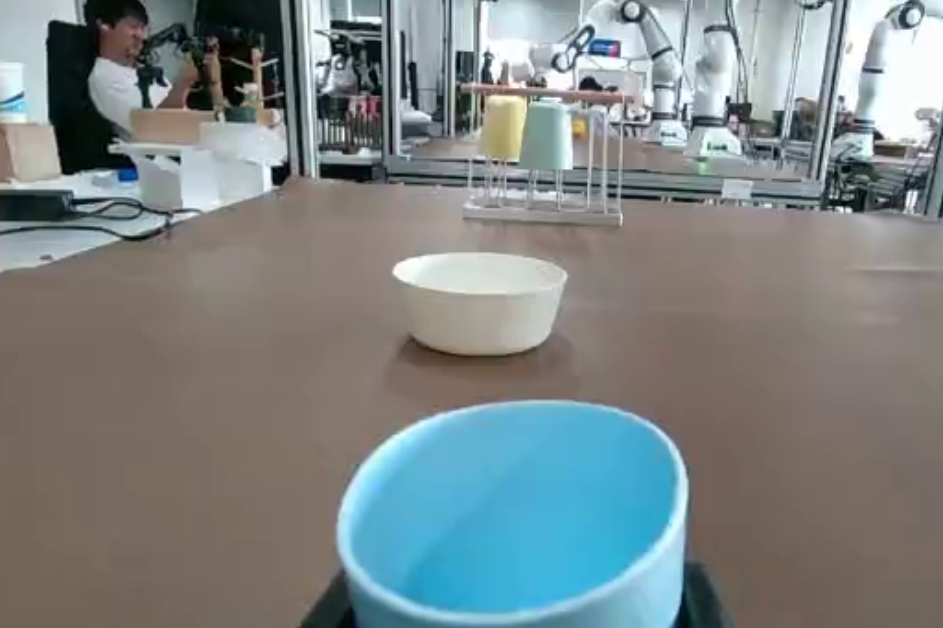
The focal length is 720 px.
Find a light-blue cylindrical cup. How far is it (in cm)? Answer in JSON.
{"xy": [511, 534], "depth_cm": 17.8}
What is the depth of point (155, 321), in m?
0.500
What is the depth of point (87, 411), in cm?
35.8
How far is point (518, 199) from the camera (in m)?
1.159
